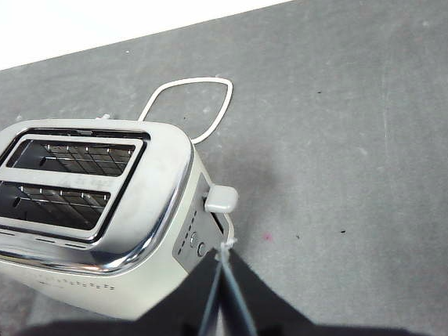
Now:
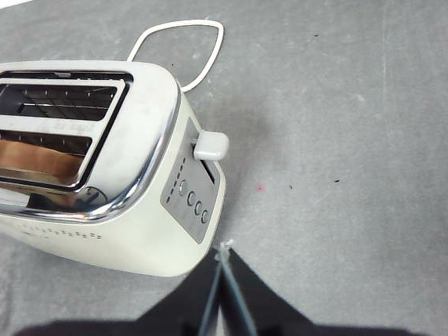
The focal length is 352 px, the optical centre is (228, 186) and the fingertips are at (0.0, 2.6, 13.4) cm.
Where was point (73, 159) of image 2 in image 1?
[91, 212]
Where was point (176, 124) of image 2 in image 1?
[189, 180]
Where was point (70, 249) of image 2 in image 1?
[82, 299]
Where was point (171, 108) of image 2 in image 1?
[184, 165]
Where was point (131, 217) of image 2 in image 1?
[144, 269]
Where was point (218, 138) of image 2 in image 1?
[227, 192]
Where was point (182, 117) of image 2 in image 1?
[195, 173]
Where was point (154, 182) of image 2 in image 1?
[167, 235]
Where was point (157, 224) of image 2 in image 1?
[168, 275]
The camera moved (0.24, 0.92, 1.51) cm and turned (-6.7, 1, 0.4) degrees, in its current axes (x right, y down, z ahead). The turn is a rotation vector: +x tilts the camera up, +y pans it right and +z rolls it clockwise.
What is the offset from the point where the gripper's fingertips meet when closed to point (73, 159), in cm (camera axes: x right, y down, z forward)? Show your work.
Same point in image 1: (91, 212)
Lens distortion: small
Corrected for the turn = (91, 212) rotated by (6.7, -1, -0.4) degrees = (84, 172)
Shift in y = 172 - 159 = 13 px
Pixels from centre = 172 - 186 = -14 px
Depth = (focal length · move down - pixels from centre · move ahead) / shift = (352 · 0.92 - (-14) · 1.51) / 13 = (323.84 - (-21.14)) / 13 = 344.98 / 13 = 26.5 cm
Right of the camera = (x - centre x) · depth / focal length = (73 - 228) · 26.5 / 352 = -11.7 cm
Down from the camera = (y - centre y) · depth / focal length = (159 - 186) · 26.5 / 352 = -2.0 cm
Offset = (right, down, depth) - fingertips = (-11.7, -2.0, 26.5) - (0.0, 2.6, 13.4) = (-11.7, -4.6, 13.1) cm
Between the fingers? no
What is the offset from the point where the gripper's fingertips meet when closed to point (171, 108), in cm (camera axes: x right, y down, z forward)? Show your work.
Same point in image 1: (184, 165)
Lens distortion: small
Corrected for the turn = (184, 165) rotated by (6.7, -1, -0.4) degrees = (177, 123)
Shift in y = 123 - 108 = 15 px
Pixels from centre = 123 - 186 = -63 px
Depth = (focal length · move down - pixels from centre · move ahead) / shift = (352 · 0.92 - (-63) · 1.51) / 15 = (323.84 - (-95.13)) / 15 = 418.97 / 15 = 27.9 cm
Right of the camera = (x - centre x) · depth / focal length = (171 - 228) · 27.9 / 352 = -4.5 cm
Down from the camera = (y - centre y) · depth / focal length = (108 - 186) · 27.9 / 352 = -6.2 cm
Offset = (right, down, depth) - fingertips = (-4.5, -6.2, 27.9) - (0.0, 2.6, 13.4) = (-4.5, -8.8, 14.5) cm
Between the fingers? no
